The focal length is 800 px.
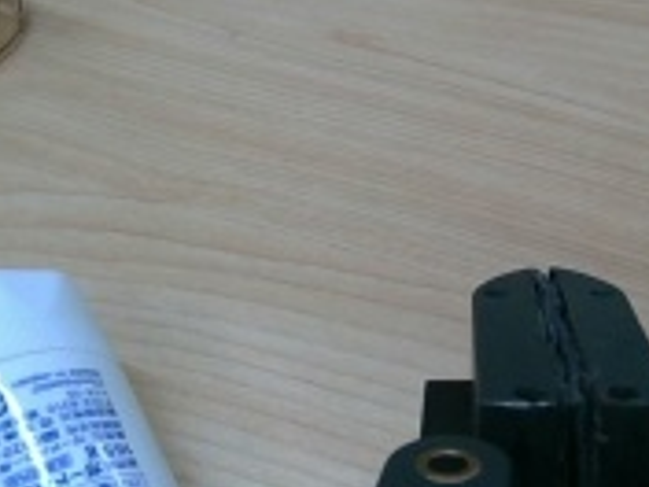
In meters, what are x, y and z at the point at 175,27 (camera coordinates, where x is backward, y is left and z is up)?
(-0.310, 0.052, 0.078)

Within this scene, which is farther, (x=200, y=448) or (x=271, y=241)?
(x=271, y=241)

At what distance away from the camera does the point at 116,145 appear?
270 mm

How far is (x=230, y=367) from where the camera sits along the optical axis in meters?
0.206

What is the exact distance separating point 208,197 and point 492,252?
0.086 metres

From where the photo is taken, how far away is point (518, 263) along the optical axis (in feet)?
0.699

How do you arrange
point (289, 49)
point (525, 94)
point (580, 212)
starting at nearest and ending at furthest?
point (580, 212) < point (525, 94) < point (289, 49)

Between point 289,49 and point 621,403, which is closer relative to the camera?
point 621,403

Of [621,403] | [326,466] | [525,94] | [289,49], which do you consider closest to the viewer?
[621,403]

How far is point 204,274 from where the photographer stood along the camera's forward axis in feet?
0.747

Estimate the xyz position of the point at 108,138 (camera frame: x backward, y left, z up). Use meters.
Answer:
(-0.272, 0.066, 0.033)

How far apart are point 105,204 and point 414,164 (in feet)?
0.302

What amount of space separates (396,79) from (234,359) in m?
0.117

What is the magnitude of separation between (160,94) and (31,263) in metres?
0.076

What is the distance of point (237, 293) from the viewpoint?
221 millimetres

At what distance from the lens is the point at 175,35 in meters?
0.307

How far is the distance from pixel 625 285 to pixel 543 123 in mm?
68

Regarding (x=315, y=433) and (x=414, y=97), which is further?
(x=414, y=97)

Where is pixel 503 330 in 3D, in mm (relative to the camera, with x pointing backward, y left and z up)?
(-91, -21, -10)

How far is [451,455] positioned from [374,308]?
0.454 feet

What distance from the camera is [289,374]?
0.201 metres

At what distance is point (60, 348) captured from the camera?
174 mm

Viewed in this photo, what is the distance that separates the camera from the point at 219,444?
19.1 cm
